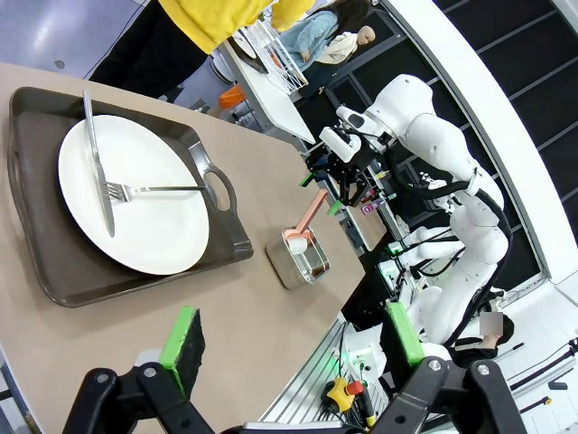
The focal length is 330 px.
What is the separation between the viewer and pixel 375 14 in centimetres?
379.7

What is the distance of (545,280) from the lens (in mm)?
3390

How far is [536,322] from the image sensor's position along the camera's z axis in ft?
9.31

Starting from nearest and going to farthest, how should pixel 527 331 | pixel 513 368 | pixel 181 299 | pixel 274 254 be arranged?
pixel 181 299, pixel 274 254, pixel 513 368, pixel 527 331

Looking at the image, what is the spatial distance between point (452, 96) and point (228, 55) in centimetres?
346.3

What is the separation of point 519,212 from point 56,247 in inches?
180.24

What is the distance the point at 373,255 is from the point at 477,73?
3.02m

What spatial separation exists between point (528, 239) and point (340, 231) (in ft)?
12.42

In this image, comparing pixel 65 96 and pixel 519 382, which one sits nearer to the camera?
pixel 65 96

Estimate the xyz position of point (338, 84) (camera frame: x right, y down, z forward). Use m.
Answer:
(0.694, -1.905, 4.260)

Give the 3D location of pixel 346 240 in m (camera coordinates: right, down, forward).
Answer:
(0.220, 0.069, 1.230)

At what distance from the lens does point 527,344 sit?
2.60 meters

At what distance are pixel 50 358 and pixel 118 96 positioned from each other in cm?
44.5

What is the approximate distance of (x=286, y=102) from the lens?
1.68 metres

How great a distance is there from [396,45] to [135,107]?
169.27 inches

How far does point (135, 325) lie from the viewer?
333 mm

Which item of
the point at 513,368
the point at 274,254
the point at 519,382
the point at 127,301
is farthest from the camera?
the point at 513,368

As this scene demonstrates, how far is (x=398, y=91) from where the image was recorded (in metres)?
0.61

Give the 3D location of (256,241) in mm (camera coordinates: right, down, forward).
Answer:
(-63, 40, 662)

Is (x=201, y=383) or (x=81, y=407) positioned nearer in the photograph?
(x=81, y=407)

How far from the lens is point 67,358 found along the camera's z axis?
0.24m

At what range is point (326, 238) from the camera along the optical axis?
1045 mm

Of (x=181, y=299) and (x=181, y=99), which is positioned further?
(x=181, y=99)
